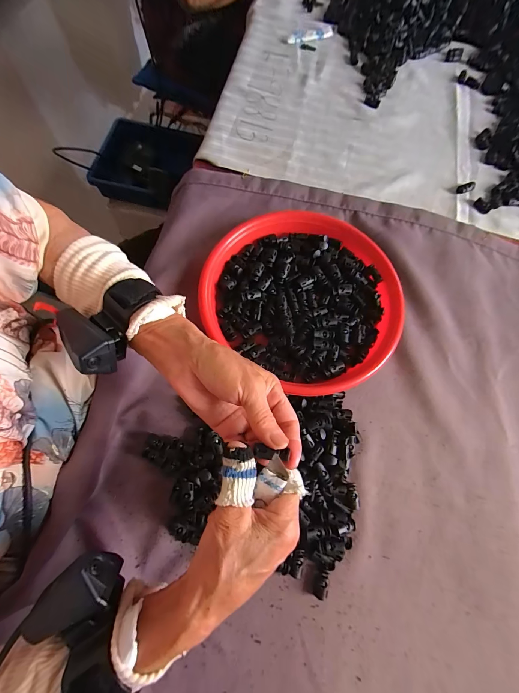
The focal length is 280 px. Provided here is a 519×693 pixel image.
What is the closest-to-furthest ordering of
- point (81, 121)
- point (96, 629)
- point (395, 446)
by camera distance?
point (96, 629) < point (395, 446) < point (81, 121)

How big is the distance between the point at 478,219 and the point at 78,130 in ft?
6.54

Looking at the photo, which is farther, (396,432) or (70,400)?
(396,432)

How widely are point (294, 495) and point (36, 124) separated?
7.286 ft

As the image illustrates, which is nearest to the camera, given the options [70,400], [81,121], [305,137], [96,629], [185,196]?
[96,629]

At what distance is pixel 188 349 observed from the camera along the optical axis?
22.9cm

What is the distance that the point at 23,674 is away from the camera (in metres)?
0.16

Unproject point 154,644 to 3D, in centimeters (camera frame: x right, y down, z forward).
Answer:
(-6.7, 19.0, 16.0)

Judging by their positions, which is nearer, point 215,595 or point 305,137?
point 215,595

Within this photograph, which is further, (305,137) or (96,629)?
(305,137)

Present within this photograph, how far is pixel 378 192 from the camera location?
0.48 meters

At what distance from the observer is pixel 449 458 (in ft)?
1.10

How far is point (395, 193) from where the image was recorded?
48.5cm

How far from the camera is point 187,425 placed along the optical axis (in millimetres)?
321

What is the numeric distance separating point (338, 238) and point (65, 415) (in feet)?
1.33

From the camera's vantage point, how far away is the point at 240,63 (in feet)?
1.89

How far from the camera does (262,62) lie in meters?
0.58

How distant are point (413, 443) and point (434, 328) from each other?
0.16m

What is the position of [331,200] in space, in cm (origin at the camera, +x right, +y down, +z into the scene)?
(10.9, -21.7, 46.3)

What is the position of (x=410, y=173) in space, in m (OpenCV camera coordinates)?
(0.248, -0.278, 0.509)

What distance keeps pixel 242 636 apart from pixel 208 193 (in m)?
0.56

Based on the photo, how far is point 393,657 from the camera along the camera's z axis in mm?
260

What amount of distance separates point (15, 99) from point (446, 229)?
2116mm
